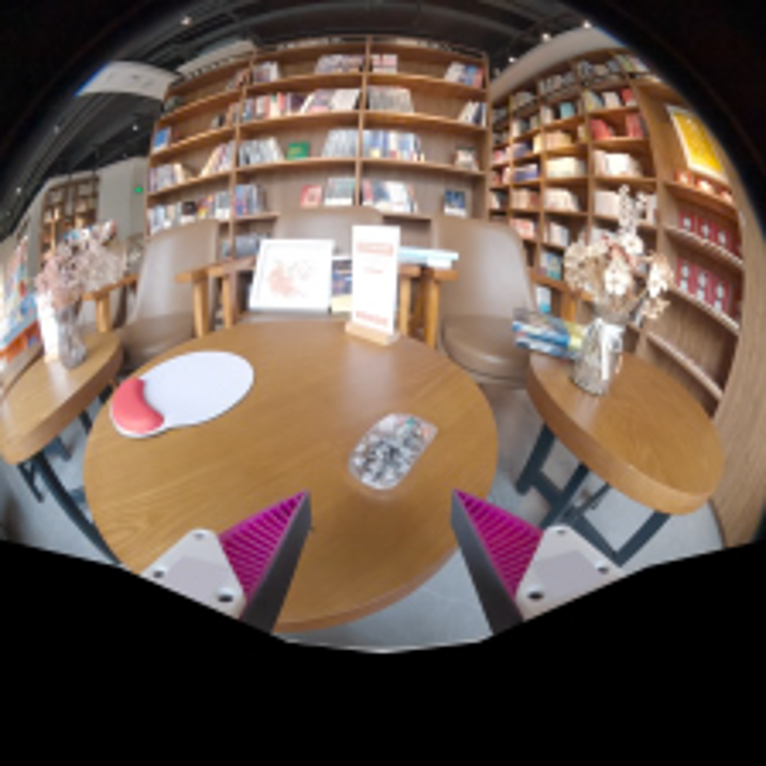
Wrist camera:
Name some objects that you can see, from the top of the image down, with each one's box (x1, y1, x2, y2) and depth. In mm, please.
- book: [284, 140, 311, 161]; 1616 mm
- book: [325, 178, 356, 205]; 1678 mm
- book: [301, 185, 321, 209]; 1874 mm
- book: [445, 188, 468, 215]; 1838 mm
- brown leather chair: [431, 215, 533, 390]; 1137 mm
- brown leather chair: [116, 219, 219, 373]; 1027 mm
- white sign stand: [345, 226, 400, 345]; 511 mm
- white framed picture: [250, 239, 335, 311]; 1044 mm
- book: [400, 246, 458, 270]; 820 mm
- glass vase: [571, 308, 629, 397]; 426 mm
- book: [513, 308, 588, 352]; 613 mm
- white mouse pad: [109, 352, 253, 438]; 393 mm

